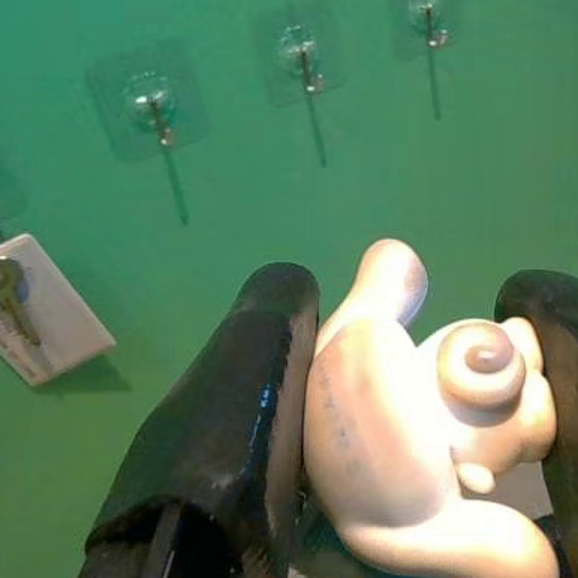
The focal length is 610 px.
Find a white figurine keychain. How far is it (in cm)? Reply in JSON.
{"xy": [409, 423], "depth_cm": 7.2}
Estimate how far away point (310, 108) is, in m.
0.361
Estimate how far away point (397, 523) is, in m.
0.071
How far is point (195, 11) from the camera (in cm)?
30.8
